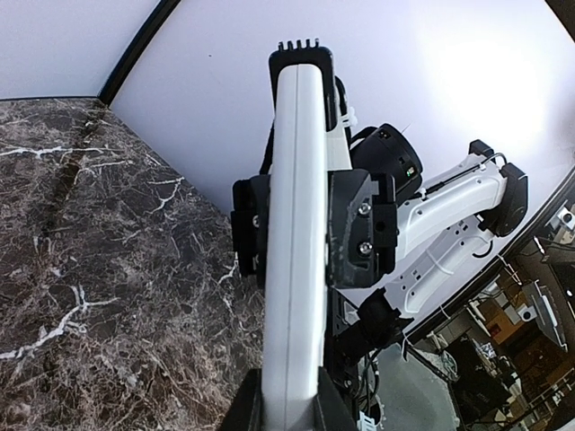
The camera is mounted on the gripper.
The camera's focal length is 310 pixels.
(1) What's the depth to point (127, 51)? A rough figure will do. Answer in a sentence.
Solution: Seen from the camera, point (127, 51) lies at a depth of 613 mm.
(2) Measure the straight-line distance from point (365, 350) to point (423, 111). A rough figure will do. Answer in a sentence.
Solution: The Euclidean distance from point (365, 350) to point (423, 111) measures 494 mm.
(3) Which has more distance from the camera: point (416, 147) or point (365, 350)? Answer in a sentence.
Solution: Comparing point (416, 147) and point (365, 350), the more distant object is point (416, 147).
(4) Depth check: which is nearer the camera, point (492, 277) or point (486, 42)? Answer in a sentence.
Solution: In the comparison between point (492, 277) and point (486, 42), the closer to the camera is point (486, 42).
